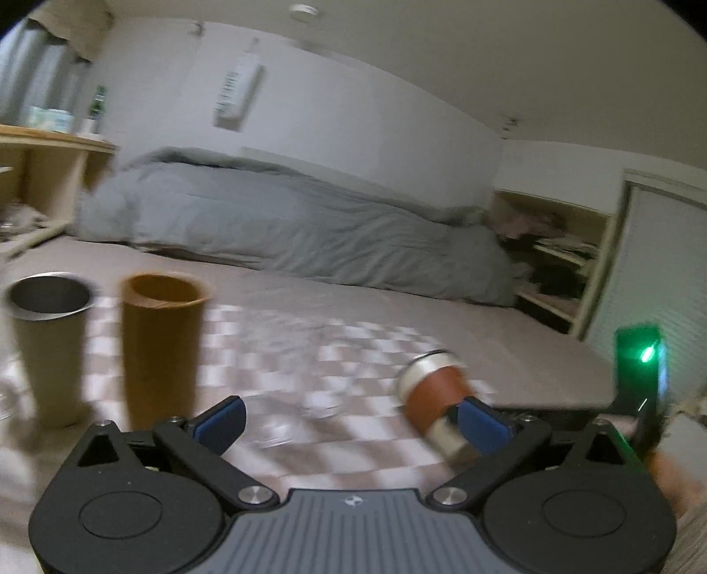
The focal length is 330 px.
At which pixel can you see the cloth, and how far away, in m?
[354, 353], 0.470 m

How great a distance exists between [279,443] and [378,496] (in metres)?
0.225

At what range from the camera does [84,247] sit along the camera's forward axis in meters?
0.701

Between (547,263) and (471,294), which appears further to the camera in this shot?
(547,263)

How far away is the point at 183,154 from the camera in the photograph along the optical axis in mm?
1050

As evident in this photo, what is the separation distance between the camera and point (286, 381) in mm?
244

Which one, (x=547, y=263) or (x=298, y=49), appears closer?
(x=298, y=49)

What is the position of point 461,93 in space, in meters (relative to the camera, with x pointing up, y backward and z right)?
(1.109, -1.254, 0.528)

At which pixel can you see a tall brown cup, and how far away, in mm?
(161, 340), 183 mm

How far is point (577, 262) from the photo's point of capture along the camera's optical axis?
4.090ft

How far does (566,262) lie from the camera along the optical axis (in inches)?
60.03

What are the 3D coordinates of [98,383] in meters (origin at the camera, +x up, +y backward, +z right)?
(-0.059, -0.238, -0.240)

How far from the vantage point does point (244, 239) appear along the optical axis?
99.3 cm

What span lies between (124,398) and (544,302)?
170.3 cm

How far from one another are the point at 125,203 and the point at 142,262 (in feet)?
0.778

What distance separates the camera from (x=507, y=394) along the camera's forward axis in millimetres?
670

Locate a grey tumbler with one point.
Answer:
[49,345]

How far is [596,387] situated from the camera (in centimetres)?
80.3

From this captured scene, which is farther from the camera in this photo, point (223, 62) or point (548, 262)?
point (548, 262)

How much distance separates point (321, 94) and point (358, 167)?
0.406 meters
